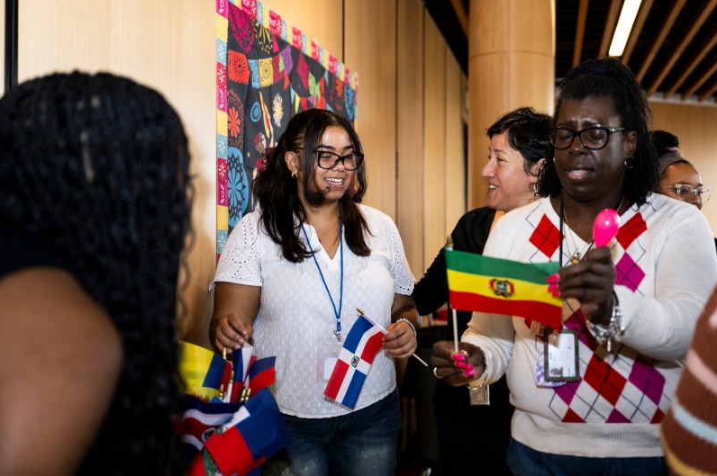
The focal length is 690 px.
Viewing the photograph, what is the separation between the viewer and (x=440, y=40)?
28.3 feet

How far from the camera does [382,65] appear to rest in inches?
208

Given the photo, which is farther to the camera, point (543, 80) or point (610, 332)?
point (543, 80)

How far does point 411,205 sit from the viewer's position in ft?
21.2

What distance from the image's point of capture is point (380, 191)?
201 inches

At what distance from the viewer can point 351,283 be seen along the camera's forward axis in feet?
7.86

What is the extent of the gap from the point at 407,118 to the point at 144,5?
14.2 feet

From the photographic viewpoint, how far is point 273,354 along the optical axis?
2.33m

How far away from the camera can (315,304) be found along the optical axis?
91.2 inches

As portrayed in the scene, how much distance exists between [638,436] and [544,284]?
45 centimetres

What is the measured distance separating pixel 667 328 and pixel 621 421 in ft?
1.06

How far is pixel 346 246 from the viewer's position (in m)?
2.48

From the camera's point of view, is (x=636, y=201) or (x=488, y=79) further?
(x=488, y=79)

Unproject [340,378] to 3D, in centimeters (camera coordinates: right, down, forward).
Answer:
(-6, 46, 225)

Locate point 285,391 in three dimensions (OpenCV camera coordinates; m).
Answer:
(-0.24, 0.52, 2.32)

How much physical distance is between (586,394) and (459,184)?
361 inches

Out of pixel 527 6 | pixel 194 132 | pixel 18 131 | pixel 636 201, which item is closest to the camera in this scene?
pixel 18 131

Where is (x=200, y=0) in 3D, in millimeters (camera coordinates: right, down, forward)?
(-557, -838, 2417)

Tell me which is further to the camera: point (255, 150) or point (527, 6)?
point (527, 6)

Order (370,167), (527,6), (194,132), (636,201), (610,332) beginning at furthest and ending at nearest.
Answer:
(527,6)
(370,167)
(194,132)
(636,201)
(610,332)

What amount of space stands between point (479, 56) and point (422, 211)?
1943 millimetres

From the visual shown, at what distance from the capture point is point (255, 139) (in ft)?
9.19

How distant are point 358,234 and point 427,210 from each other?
5031 mm
